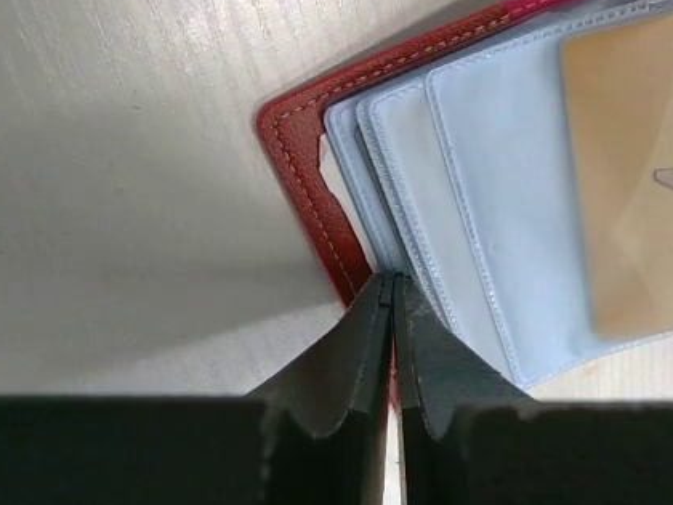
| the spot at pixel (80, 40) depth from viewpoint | 10.8 cm |
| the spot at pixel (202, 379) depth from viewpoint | 14.1 cm |
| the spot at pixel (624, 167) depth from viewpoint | 13.1 cm |
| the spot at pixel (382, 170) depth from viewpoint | 12.9 cm |
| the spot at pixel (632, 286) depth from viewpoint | 14.6 cm |
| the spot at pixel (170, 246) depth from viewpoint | 12.8 cm |
